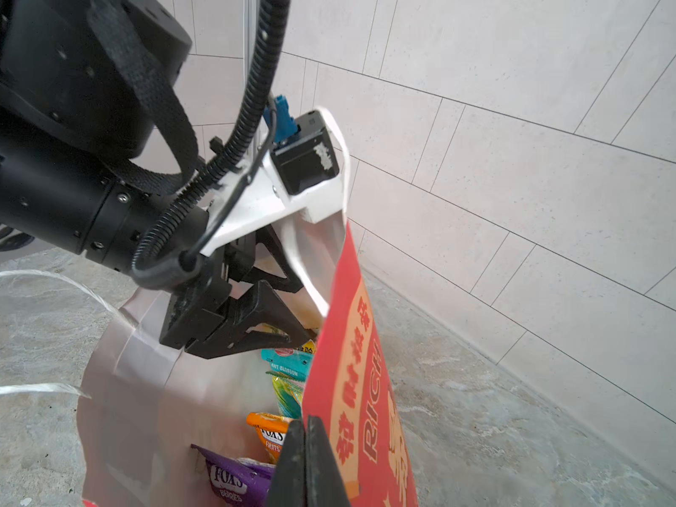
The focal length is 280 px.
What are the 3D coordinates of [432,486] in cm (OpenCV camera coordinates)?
(11.2, 26.4, 34.2)

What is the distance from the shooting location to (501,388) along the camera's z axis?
480mm

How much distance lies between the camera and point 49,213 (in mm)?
121

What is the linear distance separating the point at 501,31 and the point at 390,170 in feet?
0.74

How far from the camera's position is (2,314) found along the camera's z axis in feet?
1.21

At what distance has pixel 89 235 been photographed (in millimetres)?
132

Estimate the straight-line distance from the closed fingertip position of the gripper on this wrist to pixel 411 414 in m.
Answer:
0.37

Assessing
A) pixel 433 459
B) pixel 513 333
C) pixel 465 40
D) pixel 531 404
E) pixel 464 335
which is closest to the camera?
pixel 433 459

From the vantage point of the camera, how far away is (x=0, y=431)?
266mm

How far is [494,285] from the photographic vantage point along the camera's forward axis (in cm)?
50.9

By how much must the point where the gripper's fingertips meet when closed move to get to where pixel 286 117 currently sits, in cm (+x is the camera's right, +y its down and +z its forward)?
(-1.2, -11.3, 3.9)

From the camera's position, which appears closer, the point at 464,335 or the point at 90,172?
the point at 90,172

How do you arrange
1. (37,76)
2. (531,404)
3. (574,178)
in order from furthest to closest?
(531,404)
(574,178)
(37,76)

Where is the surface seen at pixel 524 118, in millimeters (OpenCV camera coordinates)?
(243, -166, 422)

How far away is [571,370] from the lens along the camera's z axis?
1.547ft

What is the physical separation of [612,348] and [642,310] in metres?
0.06

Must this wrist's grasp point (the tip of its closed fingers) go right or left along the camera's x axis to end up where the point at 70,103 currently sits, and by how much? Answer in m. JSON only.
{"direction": "left", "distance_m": 0.093}

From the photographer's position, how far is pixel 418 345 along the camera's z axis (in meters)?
0.51

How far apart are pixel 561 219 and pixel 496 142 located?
5.20 inches

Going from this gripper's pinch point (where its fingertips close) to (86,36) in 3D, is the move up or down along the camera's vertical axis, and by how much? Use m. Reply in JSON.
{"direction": "up", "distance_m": 0.128}

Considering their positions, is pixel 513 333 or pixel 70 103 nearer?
pixel 70 103

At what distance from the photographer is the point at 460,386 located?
1.519ft

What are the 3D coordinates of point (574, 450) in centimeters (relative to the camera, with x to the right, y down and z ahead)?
(33.0, 26.1, 42.7)

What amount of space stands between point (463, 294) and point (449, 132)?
0.858ft

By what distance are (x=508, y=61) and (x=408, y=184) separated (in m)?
0.20

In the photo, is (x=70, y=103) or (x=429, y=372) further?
(x=429, y=372)

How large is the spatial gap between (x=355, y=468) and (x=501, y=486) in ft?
1.25
